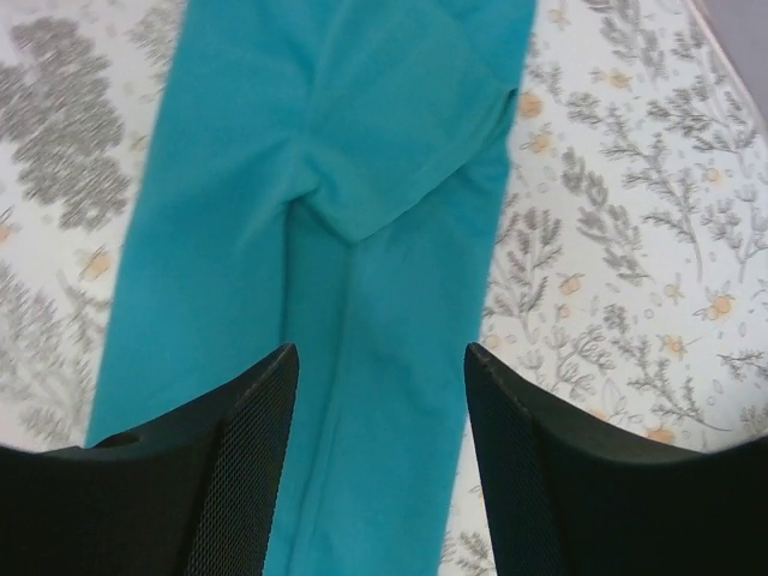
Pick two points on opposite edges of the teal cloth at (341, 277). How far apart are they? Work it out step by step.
Real span ≈ 22.6 cm
Edges: (126, 239), (482, 302)
Apparent span = √((482 - 126)² + (302 - 239)²) = 362 px
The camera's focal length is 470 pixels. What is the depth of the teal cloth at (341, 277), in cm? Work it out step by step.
Distance from the camera = focal length · real span / apparent span = 470 · 22.6 / 362 = 29.3 cm
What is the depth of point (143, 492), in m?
0.055
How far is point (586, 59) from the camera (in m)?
0.324
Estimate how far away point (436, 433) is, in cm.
30.6
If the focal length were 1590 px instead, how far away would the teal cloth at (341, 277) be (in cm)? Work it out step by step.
Distance from the camera = focal length · real span / apparent span = 1590 · 22.6 / 362 = 99.3 cm
